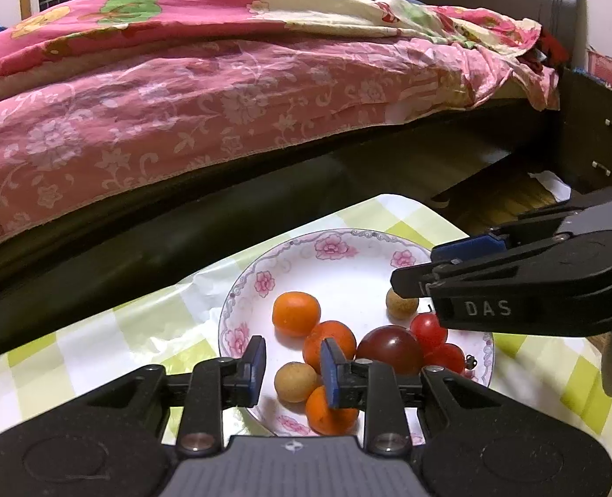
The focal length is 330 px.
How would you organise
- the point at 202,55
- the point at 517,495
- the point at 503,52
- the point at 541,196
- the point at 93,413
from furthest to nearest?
the point at 541,196 > the point at 503,52 > the point at 202,55 > the point at 93,413 > the point at 517,495

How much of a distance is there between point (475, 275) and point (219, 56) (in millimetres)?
264

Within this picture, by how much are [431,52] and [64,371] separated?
555 mm

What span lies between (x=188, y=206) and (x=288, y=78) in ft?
0.486

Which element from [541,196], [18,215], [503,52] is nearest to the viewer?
[18,215]

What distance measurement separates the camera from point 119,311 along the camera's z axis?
219 mm

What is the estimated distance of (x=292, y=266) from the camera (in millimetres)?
248

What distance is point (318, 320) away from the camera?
8.28 inches

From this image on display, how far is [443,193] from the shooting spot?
86.9 cm

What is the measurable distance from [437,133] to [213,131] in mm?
355

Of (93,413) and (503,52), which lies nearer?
(93,413)

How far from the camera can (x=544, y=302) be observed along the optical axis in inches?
3.21

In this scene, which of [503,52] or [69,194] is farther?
[503,52]

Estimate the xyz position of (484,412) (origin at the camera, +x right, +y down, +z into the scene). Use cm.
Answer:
(4.3, 3.8, 6.2)

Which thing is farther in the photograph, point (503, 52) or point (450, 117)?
point (503, 52)

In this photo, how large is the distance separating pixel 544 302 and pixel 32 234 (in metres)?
0.307

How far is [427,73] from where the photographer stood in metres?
0.378

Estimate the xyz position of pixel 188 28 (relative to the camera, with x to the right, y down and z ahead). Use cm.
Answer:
(-9.7, -19.2, 22.1)

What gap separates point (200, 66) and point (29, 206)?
17.6 cm

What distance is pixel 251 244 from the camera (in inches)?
12.70

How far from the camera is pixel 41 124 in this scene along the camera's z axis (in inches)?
6.55

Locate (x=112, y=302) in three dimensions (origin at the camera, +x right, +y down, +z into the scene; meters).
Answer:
(-0.168, 0.045, 0.245)

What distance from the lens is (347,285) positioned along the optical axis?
25.0 centimetres
